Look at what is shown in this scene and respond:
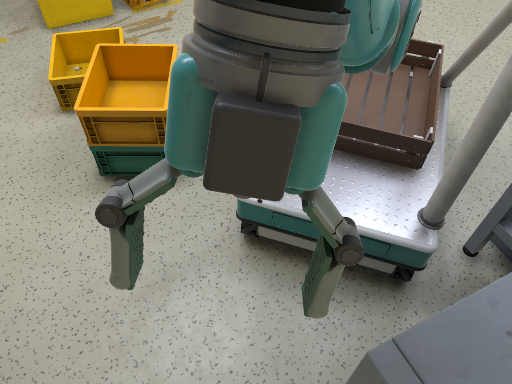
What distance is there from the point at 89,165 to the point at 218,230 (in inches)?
22.40

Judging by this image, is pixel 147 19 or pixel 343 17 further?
pixel 147 19

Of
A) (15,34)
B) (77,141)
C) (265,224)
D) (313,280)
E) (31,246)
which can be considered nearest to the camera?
(313,280)

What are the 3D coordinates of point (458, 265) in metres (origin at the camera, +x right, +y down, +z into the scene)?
(0.652, 0.237, 1.401)

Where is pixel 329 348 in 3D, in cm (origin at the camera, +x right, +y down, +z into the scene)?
(20.7, 44.0, 122.4)

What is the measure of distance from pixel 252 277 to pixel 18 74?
4.729 feet

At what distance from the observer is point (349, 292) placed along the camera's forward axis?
1332 mm

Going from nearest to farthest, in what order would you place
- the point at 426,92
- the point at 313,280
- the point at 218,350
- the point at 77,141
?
the point at 313,280, the point at 218,350, the point at 426,92, the point at 77,141

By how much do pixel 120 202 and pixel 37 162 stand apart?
5.247 ft

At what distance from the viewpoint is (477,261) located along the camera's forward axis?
1.412 m

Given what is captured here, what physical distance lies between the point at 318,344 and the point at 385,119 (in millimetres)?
750

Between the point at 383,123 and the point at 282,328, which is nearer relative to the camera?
the point at 282,328

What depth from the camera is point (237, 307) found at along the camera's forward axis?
1.292 m

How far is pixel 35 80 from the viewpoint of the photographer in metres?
1.921

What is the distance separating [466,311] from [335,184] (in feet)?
3.108

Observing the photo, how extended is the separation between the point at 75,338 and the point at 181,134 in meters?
1.227

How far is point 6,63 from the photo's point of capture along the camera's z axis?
1.991 metres

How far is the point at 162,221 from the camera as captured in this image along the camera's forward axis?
1.475 metres

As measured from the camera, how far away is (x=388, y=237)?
1.178 meters

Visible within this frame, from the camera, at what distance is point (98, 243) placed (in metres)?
1.415

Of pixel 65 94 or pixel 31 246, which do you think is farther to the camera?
pixel 65 94

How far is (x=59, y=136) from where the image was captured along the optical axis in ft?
5.614

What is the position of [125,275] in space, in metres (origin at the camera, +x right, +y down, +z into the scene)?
(-0.070, 0.045, 0.232)
